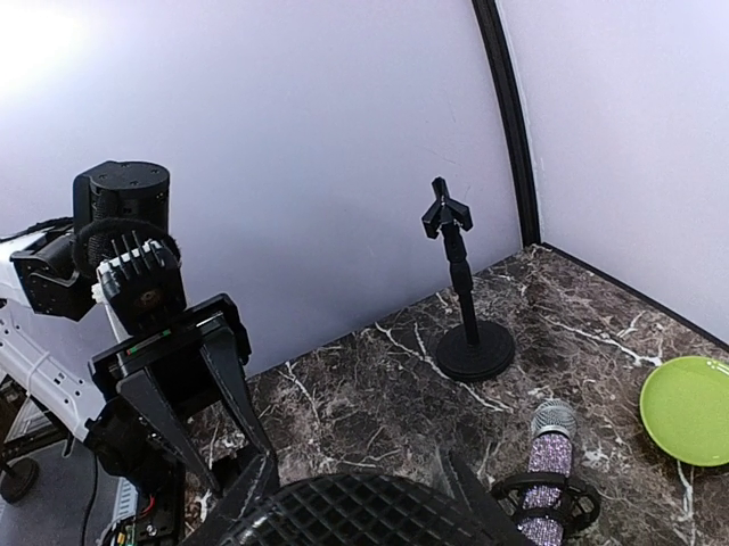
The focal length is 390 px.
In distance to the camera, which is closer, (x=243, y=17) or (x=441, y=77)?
(x=243, y=17)

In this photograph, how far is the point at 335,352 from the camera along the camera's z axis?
2.020ft

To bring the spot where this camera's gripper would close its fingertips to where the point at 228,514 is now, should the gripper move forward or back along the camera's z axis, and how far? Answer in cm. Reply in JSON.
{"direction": "back", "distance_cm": 2.5}

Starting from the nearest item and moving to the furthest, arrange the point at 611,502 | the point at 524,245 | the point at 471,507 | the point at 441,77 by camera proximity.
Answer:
the point at 471,507 → the point at 611,502 → the point at 441,77 → the point at 524,245

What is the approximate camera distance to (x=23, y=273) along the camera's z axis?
24.3cm

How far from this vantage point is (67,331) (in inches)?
21.49

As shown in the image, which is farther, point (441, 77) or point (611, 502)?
point (441, 77)

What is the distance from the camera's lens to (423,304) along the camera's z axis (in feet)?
2.136

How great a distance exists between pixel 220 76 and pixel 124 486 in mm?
621

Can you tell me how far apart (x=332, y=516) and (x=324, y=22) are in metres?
0.601

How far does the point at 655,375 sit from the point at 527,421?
6.45 inches

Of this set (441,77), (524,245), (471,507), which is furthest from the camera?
(524,245)

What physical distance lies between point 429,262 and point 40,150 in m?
0.683

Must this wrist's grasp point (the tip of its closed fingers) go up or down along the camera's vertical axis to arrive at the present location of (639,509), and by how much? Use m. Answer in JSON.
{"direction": "down", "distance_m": 0.168}

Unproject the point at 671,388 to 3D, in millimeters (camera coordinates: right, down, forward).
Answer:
(360, 130, 328)

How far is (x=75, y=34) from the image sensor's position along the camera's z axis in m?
0.384

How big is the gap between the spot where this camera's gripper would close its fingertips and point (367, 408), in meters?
0.416

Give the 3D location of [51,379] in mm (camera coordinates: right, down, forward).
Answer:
(-363, 127, 360)

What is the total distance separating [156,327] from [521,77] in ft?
2.160

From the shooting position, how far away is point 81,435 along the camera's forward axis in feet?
1.186

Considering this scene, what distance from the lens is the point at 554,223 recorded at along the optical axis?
0.670 metres

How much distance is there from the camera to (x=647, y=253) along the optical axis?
0.467 meters

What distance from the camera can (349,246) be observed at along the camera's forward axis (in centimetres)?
64.6

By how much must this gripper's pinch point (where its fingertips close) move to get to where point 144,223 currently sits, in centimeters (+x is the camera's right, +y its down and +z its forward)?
(-9.6, -7.5, 6.5)

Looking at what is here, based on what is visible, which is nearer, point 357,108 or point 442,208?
point 442,208

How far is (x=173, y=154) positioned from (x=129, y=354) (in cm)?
40.3

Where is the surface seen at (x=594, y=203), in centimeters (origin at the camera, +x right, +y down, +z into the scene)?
(38.9, -11.5, 54.4)
